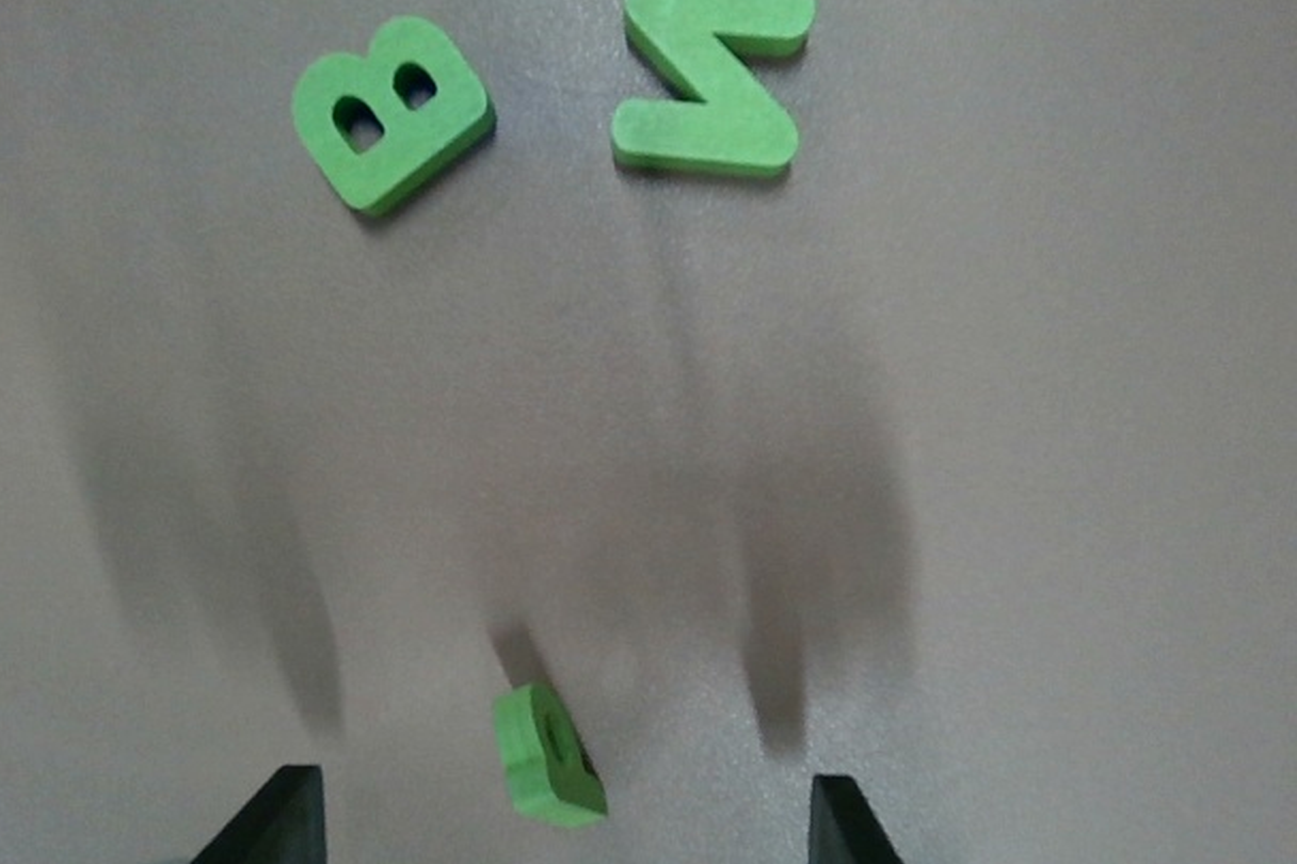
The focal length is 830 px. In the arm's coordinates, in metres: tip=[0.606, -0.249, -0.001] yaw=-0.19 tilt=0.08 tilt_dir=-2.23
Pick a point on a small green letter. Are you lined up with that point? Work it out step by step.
Small green letter: at (547, 754)
Where the gripper would land: (569, 812)
Offset right in the picture: about -0.003 m
Offset up in the picture: about 0.019 m
Picture right, in the arm's axes = (cos(yaw), sin(yaw)) = (cos(-0.19), sin(-0.19)) = (0.982, -0.189)
Picture up, in the arm's axes = (-sin(yaw), cos(yaw)) = (0.189, 0.982)
Move = offset right * picture right + offset up * picture up = -0.003 * (0.982, -0.189) + 0.019 * (0.189, 0.982) = (0.001, 0.019) m
Target = tip + move = (0.606, -0.249) + (0.001, 0.019) = (0.607, -0.230) m
Length of the move = sqrt(0.001^2 + 0.019^2) = 0.019 m
Lined up (within 0.02 m)? 0.019 < 0.02, so yes
